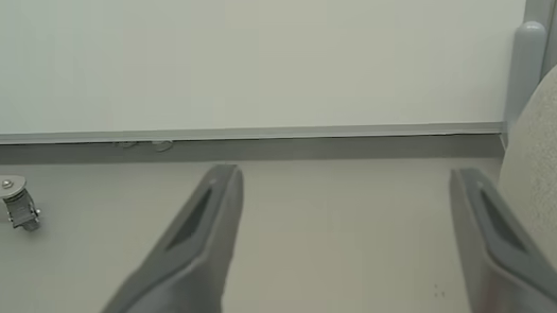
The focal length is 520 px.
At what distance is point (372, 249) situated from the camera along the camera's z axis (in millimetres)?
682

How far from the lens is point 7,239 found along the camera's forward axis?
2.675ft

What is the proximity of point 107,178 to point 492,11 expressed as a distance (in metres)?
0.65

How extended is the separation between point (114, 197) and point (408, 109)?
1.576 feet

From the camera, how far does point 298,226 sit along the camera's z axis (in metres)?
0.74

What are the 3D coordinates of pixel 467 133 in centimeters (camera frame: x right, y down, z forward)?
(28.5, -3.4, 75.9)

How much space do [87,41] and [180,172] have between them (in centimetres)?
24.8

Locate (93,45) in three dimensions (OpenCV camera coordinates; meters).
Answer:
(-0.262, -0.160, 0.765)

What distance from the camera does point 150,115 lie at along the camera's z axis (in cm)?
82.9

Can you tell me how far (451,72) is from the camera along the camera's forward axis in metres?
0.70

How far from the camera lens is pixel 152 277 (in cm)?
8.4

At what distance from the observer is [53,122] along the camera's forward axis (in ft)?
2.85

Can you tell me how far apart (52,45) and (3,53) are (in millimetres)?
84

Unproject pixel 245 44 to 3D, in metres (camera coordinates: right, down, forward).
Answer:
(-0.044, -0.156, 0.726)

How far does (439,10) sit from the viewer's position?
0.65 m

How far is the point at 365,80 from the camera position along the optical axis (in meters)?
0.73

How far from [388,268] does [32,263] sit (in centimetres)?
49.5
